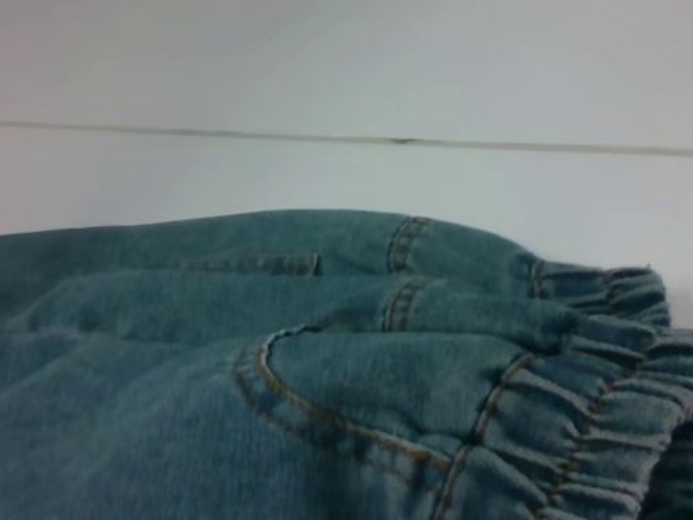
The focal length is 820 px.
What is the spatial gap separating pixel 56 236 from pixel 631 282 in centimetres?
27.4

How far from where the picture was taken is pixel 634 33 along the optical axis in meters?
0.43

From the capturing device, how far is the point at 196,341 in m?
0.33

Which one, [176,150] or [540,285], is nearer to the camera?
[540,285]

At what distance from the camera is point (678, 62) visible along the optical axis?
402mm

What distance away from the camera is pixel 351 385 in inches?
9.24

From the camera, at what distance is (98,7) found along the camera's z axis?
67.2cm

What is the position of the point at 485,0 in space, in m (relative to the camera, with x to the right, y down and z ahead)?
(0.085, -0.160, 0.504)

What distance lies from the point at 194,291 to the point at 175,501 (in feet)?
0.40

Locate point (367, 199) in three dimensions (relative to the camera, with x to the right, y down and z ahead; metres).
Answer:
(0.010, -0.029, 0.386)

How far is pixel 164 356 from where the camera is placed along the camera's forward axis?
320 millimetres

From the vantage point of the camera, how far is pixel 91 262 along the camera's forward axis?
1.270 ft

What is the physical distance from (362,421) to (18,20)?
602 millimetres

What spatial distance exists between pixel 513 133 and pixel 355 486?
225 mm

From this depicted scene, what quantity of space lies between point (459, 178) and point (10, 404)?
0.21m

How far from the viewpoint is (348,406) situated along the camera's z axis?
231 millimetres

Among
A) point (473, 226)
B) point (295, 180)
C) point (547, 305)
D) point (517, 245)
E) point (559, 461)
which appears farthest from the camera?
point (295, 180)

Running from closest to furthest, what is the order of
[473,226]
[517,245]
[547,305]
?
[547,305] → [517,245] → [473,226]

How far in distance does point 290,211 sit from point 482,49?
6.73 inches

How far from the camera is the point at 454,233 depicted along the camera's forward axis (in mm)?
317

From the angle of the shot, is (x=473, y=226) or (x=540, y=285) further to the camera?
(x=473, y=226)

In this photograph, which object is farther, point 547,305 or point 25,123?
point 25,123

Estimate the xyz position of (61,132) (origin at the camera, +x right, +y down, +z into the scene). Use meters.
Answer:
(-0.181, -0.082, 0.522)
